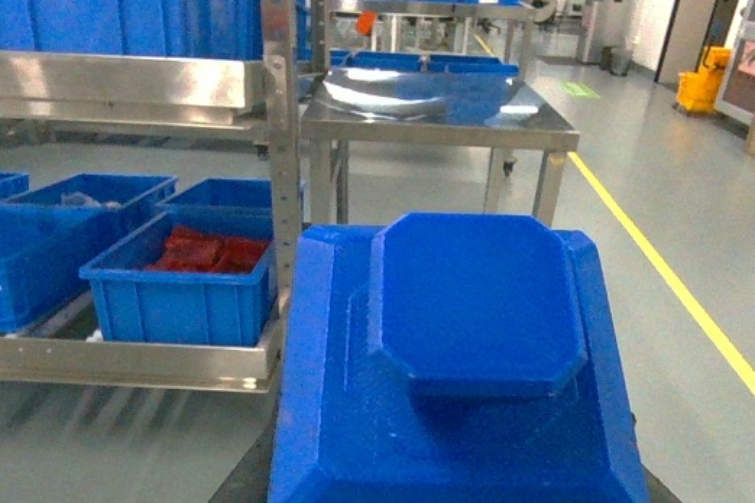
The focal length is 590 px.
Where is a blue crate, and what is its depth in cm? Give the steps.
Position in the image: (141, 305)
Edges: (81, 274), (275, 281)
Apparent size = sqrt((275 - 81)**2 + (281 - 274)**2) = 194 px
Real size ~ 38.2 cm
Distance = focal length * real size / apparent size = 590 * 38.2 / 194 = 116.2 cm
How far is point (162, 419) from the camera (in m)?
1.532
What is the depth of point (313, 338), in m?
0.073
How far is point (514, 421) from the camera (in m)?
0.069
